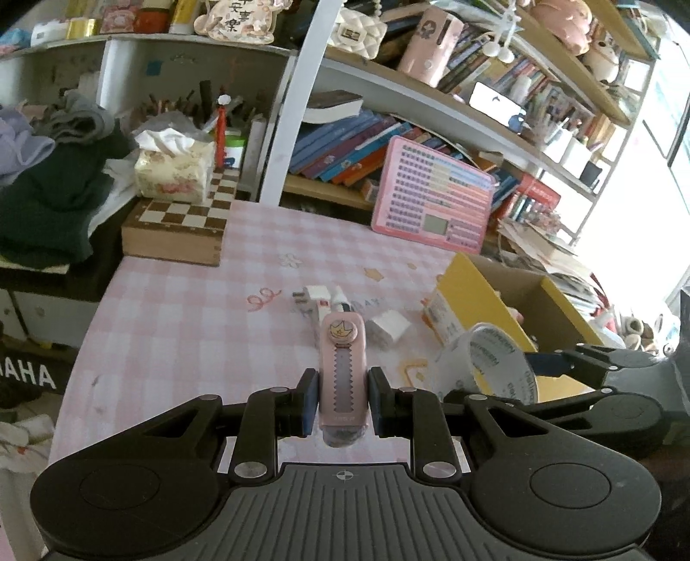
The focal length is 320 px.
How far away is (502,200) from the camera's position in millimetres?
820

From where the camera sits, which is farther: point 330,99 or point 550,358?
point 330,99

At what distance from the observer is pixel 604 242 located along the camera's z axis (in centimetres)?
130.3

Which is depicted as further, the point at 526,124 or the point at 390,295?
the point at 526,124

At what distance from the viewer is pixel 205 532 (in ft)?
0.132

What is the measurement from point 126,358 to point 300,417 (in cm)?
26.5

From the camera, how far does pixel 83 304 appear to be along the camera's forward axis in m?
0.309

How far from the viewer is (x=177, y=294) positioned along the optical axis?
13.85 inches

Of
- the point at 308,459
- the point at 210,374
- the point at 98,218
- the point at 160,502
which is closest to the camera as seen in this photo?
the point at 160,502

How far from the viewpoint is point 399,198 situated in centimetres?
66.6

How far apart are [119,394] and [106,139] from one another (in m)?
0.413

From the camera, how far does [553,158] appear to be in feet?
2.164

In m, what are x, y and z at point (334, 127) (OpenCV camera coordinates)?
(-0.026, -0.363, 0.621)

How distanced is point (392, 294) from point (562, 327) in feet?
1.037

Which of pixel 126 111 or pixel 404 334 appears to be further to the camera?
pixel 126 111

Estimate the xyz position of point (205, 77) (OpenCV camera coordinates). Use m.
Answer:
(-0.361, -0.562, 0.624)

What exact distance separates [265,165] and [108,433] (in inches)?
22.11

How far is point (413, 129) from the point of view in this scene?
0.654m

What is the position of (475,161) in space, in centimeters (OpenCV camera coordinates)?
(35.0, -37.0, 77.1)

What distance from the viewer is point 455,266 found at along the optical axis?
1.447 ft

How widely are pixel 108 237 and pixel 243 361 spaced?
261 millimetres

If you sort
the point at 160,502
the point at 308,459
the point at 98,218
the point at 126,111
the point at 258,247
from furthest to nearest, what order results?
the point at 126,111
the point at 258,247
the point at 98,218
the point at 308,459
the point at 160,502

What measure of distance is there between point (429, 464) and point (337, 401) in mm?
64
